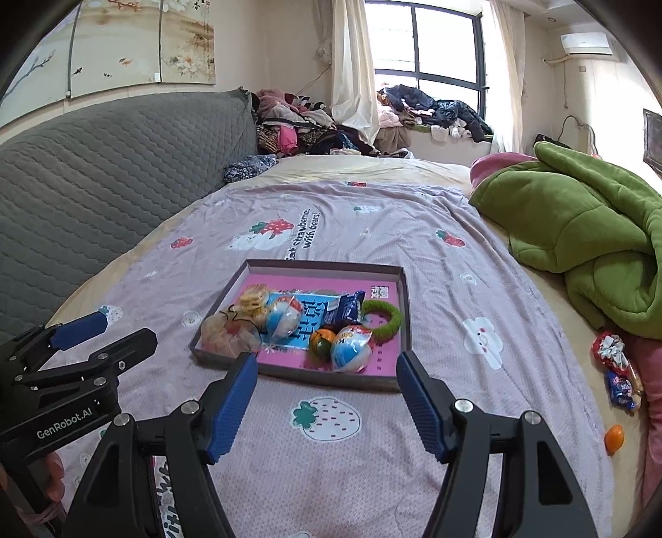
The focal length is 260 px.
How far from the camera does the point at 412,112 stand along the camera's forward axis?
2.13 metres

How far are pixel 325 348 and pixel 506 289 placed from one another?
363 millimetres

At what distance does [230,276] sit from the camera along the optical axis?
48.5cm

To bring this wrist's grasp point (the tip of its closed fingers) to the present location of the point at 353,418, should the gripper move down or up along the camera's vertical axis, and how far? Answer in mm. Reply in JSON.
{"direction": "down", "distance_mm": 108}

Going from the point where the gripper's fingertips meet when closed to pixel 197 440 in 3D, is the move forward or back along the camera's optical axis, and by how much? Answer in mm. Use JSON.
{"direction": "back", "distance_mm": 70}

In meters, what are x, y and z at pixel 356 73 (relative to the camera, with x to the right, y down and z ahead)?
(0.258, -1.995, 1.705)

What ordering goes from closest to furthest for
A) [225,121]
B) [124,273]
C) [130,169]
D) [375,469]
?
[375,469], [124,273], [130,169], [225,121]

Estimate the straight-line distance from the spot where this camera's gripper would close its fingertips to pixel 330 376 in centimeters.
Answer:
16.7

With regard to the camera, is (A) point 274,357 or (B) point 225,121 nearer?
(A) point 274,357

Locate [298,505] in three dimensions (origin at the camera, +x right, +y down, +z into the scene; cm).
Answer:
(-2.8, 20.3, 17.4)

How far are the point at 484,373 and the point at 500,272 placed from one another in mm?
259

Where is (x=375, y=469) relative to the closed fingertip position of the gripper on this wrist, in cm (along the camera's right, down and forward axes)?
(4.6, 14.5, 7.7)

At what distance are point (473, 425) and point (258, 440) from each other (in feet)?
0.79

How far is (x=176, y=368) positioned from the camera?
1.015 feet

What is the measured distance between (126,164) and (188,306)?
27.28 inches

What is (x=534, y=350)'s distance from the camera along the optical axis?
284mm

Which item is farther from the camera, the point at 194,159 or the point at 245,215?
the point at 194,159

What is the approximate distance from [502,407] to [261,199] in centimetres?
85.3

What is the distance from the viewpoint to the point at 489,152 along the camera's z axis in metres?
2.09

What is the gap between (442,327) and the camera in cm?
35.4

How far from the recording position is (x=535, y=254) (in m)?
0.45

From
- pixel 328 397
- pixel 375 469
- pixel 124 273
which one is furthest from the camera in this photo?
pixel 124 273

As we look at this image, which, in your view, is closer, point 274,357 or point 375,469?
point 375,469

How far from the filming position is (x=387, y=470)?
0.20 metres

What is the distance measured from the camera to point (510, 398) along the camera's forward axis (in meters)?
0.24

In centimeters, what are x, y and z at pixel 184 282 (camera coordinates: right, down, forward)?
(-30.3, -1.6, 47.4)

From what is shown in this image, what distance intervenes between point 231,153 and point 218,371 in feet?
4.46
